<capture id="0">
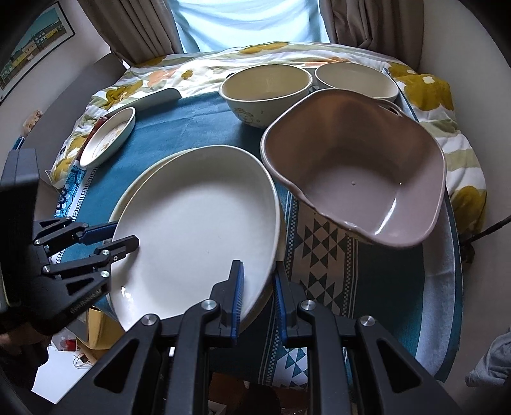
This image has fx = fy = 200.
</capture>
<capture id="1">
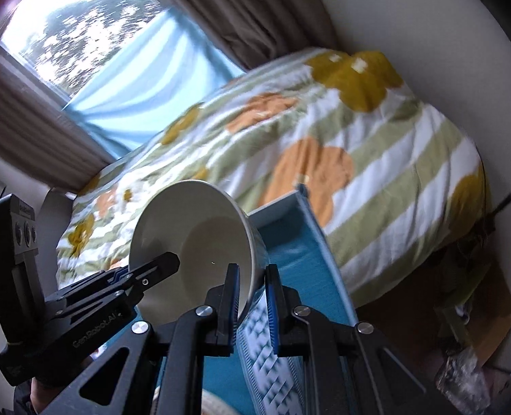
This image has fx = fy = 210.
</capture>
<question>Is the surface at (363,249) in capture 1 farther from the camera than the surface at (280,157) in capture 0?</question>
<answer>Yes</answer>
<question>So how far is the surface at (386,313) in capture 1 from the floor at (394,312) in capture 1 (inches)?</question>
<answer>1.4 inches</answer>
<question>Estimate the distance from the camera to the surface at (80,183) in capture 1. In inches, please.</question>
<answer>48.1 inches</answer>
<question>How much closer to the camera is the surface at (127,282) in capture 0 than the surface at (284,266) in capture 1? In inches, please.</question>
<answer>4.3 inches</answer>
